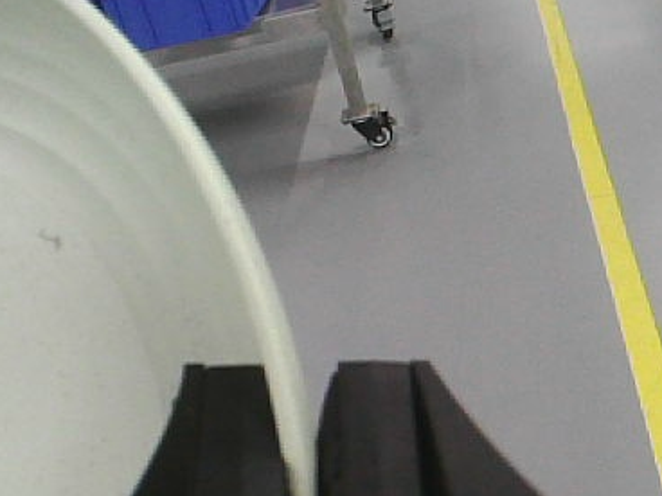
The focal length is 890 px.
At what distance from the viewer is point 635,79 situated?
2.159 m

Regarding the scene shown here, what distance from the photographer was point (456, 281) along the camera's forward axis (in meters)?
1.734

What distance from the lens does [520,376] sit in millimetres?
1488

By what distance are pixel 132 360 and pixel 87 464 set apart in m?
0.023

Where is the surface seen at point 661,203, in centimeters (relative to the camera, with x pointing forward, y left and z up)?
(174.8, -63.4, 8.6)

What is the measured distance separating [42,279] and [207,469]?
0.304 ft

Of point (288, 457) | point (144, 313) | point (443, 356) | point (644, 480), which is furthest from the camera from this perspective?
point (443, 356)

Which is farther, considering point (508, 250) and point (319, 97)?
point (319, 97)

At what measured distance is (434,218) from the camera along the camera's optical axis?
1.928 meters

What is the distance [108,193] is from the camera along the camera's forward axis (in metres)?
0.162

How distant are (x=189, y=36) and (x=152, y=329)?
1985 mm

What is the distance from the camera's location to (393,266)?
1.827 m

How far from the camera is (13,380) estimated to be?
0.177 meters

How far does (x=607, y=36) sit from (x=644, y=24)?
0.104 metres

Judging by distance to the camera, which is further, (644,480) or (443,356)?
(443,356)

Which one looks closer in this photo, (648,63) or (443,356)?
(443,356)

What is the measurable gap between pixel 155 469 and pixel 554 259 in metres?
1.668

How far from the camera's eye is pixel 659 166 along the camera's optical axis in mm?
1847

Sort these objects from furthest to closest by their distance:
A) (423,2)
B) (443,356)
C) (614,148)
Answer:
(423,2)
(614,148)
(443,356)

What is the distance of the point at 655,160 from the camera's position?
6.132 feet

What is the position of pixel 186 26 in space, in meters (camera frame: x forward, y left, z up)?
(2.045, 0.337, 0.517)

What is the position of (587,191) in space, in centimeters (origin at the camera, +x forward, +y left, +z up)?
(185.0, -52.4, 11.7)

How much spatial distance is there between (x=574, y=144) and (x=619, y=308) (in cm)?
56.4
